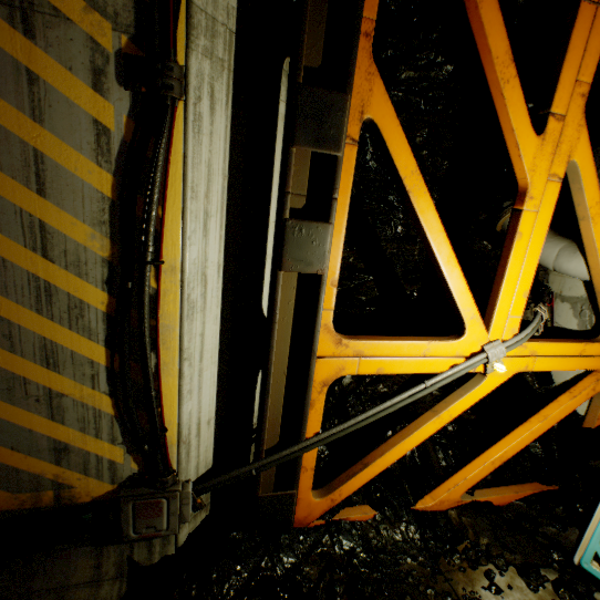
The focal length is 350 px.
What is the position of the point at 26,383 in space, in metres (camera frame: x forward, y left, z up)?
(2.96, 2.28, -0.70)

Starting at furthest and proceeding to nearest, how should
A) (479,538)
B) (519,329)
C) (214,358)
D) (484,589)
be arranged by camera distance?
(519,329) → (479,538) → (484,589) → (214,358)

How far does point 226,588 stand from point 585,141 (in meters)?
5.90

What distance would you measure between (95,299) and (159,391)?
3.20 ft

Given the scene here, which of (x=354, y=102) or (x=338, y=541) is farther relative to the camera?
(x=338, y=541)

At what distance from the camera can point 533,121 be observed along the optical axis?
16.3 ft

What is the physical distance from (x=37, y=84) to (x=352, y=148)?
92.5 inches

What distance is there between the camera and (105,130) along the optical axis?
8.65 ft

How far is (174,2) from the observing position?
8.22 feet

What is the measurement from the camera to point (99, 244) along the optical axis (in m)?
2.82

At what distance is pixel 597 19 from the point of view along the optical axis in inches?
133

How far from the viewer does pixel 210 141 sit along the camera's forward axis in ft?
9.73

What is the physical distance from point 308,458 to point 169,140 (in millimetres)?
3409

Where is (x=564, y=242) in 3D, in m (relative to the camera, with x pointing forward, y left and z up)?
(4.99, -3.74, 0.80)

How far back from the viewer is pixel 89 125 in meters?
2.61

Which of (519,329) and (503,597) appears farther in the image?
(519,329)

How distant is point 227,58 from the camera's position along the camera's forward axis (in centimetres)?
293

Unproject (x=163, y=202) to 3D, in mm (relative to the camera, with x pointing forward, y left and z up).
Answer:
(2824, 1072, 766)

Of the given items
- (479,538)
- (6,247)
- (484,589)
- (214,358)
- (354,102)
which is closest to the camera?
(6,247)

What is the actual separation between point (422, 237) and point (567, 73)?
80.6 inches

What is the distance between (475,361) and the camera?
4048mm

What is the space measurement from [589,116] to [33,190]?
6.77m

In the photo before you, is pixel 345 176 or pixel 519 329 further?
pixel 519 329
